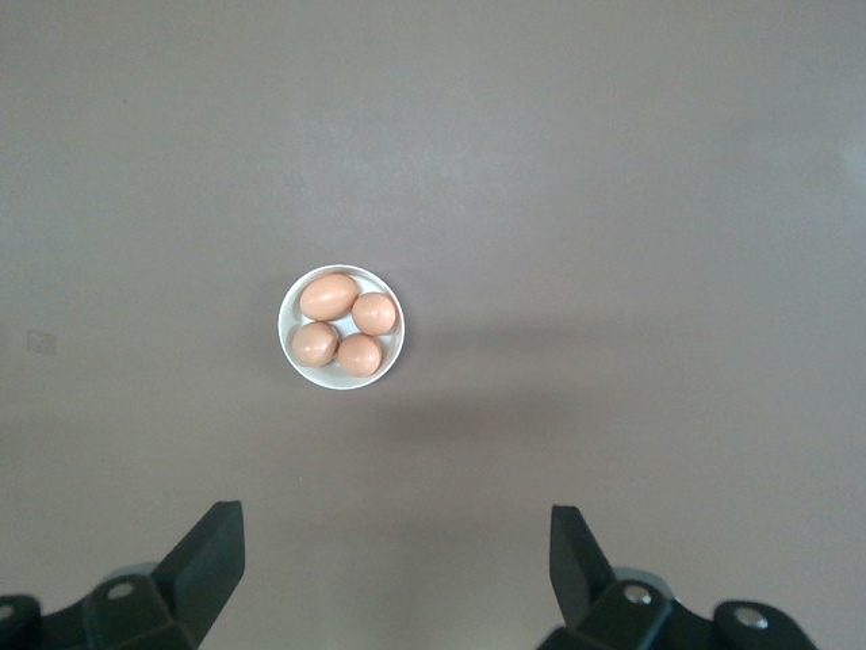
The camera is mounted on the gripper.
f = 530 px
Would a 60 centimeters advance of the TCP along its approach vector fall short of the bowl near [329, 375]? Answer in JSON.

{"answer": false}

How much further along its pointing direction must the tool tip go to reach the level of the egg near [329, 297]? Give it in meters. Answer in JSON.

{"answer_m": 0.341}

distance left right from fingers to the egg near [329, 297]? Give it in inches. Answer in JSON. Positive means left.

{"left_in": 3.4}

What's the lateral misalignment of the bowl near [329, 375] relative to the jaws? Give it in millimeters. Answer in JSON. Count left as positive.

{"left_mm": 90}

